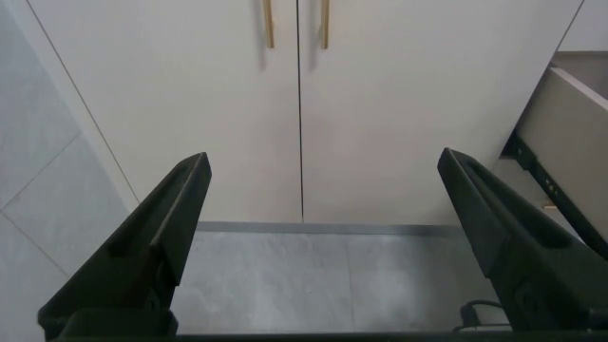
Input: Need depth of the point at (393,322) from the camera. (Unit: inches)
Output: About 26.9 in
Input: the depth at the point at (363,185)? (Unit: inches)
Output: About 25.7 in
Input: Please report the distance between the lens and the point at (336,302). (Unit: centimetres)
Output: About 71.9 cm
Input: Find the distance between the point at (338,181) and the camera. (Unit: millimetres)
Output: About 647 mm
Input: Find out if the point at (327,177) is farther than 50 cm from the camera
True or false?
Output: True
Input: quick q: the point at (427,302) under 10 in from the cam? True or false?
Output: False
